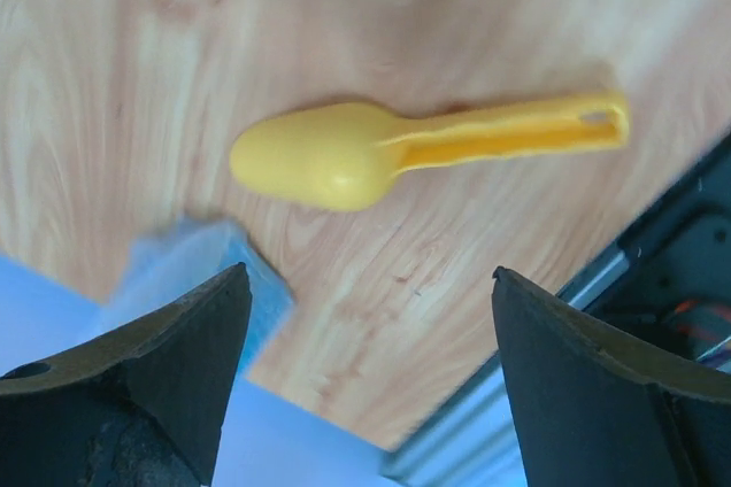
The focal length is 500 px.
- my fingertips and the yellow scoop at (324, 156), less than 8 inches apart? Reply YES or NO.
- YES
